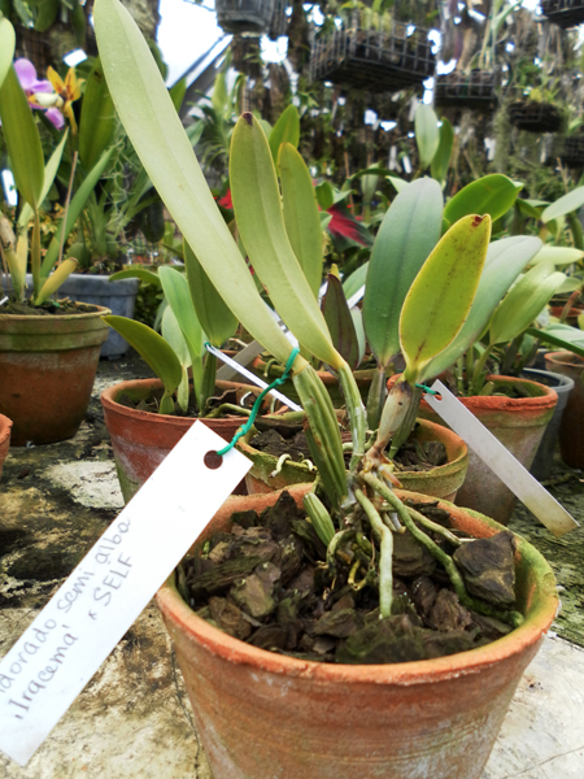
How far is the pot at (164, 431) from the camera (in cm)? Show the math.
Endpoints: (105, 421), (246, 421)
Actual size ≈ 10.7 cm
Apparent size = 246 - 105 = 141 px
Focal length ≈ 630 px
Distance from the camera = focal length * actual size / apparent size = 630 * 10.7 / 141 = 47.8 cm
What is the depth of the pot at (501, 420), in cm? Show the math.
Endpoints: (503, 395), (504, 525)
Actual size ≈ 11.5 cm
Apparent size = sqrt((504 - 503)^2 + (525 - 395)^2) = 130 px
Distance from the camera = focal length * actual size / apparent size = 630 * 11.5 / 130 = 55.7 cm
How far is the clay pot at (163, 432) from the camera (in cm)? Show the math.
Endpoints: (104, 419), (246, 419)
Actual size ≈ 10.8 cm
Apparent size = 246 - 104 = 142 px
Distance from the camera = focal length * actual size / apparent size = 630 * 10.8 / 142 = 47.9 cm
